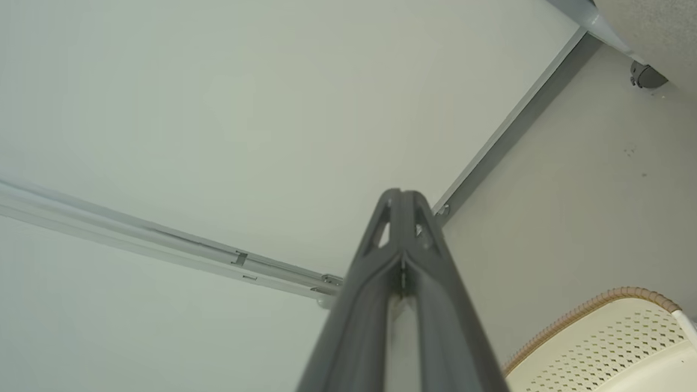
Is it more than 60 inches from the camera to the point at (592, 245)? No.
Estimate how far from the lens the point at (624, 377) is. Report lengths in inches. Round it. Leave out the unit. 18
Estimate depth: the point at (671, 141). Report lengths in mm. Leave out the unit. 496
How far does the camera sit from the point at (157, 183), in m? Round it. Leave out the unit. 0.97
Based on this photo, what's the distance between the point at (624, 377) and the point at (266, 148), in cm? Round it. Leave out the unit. 78
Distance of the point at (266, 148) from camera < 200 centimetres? Yes.
